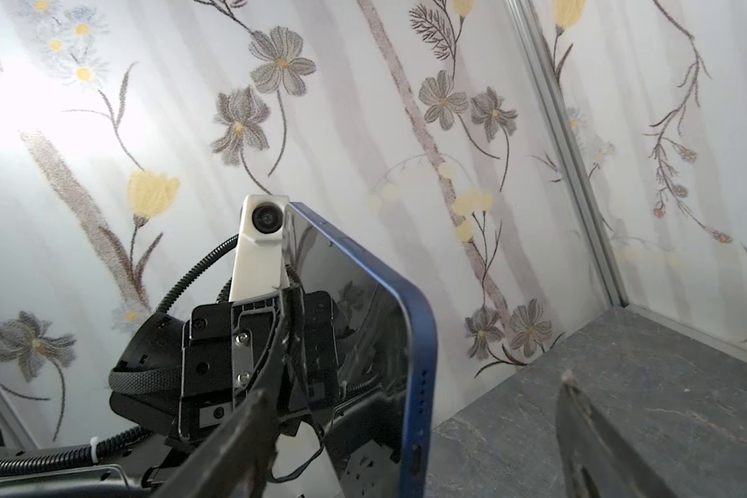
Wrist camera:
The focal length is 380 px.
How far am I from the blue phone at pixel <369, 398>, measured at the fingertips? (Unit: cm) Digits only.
2
